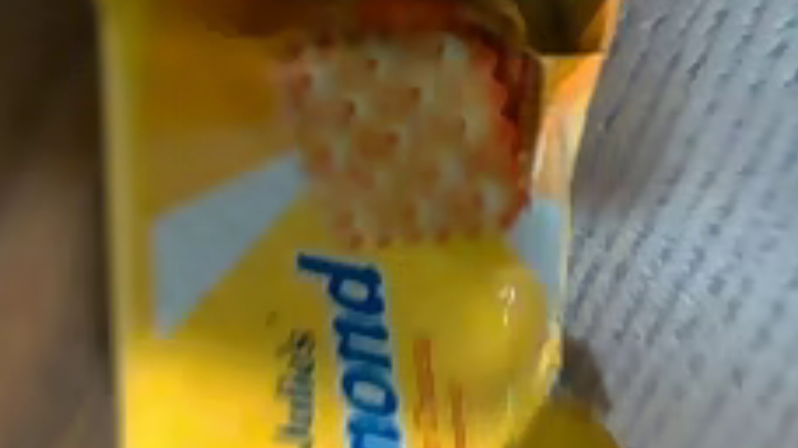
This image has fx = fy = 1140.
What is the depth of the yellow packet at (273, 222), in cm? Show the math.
Real size ~ 4.8 cm
Endpoints: (108, 226), (567, 216)
Size in the image = sqrt((567 - 108)**2 + (226 - 216)**2) = 459 px
Distance from the camera = focal length * real size / size in the image = 1140 * 4.8 / 459 = 11.9 cm
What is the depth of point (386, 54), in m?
0.110
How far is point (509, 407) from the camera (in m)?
0.122
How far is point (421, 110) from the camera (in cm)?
11.0
